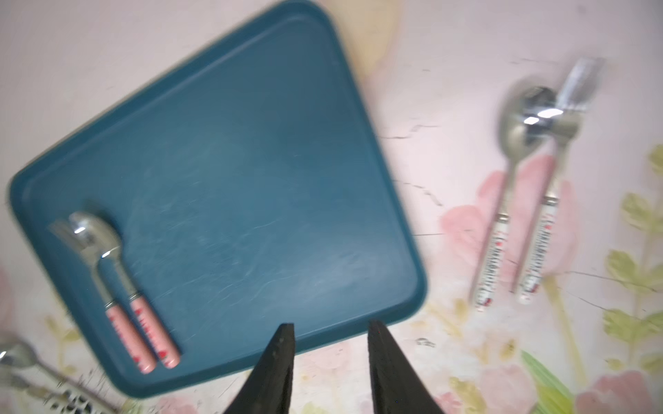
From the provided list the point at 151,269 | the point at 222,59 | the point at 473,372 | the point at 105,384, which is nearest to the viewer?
the point at 222,59

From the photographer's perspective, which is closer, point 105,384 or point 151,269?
point 151,269

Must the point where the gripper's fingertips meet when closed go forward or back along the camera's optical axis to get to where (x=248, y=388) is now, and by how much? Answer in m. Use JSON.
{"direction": "back", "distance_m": 0.033}

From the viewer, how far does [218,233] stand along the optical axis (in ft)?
0.759

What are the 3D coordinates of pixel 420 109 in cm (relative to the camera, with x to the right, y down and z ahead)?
(7.6, -7.2, 19.2)

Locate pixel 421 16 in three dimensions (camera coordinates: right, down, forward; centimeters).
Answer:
(7.2, -13.5, 18.0)

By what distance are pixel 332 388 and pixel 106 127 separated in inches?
13.63

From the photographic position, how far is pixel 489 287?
0.660 feet

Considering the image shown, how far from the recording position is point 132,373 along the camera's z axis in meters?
0.289

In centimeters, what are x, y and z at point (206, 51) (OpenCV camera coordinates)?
(-10.5, -12.2, 19.9)

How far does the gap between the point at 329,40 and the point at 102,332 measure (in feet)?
1.329

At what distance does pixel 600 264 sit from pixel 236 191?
323 mm

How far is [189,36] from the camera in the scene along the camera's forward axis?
0.678ft

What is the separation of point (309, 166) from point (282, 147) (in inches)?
1.15

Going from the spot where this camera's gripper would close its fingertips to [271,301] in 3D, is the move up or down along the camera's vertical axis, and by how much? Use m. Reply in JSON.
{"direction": "down", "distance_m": 0.044}

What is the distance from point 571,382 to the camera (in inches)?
8.54

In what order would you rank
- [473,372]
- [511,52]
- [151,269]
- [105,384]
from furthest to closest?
[105,384]
[151,269]
[473,372]
[511,52]

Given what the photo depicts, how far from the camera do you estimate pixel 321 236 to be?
0.220m

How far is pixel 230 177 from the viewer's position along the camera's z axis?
0.220 m

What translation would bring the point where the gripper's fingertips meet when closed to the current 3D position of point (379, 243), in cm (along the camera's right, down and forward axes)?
(4.7, -1.6, 11.9)

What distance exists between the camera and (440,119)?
0.191 m

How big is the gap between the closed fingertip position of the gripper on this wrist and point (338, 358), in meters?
0.189

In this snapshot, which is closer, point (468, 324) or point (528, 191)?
point (528, 191)

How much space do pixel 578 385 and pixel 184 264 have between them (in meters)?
0.399

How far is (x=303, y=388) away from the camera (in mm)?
265

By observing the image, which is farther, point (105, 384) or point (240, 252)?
point (105, 384)

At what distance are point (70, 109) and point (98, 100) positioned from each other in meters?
0.036
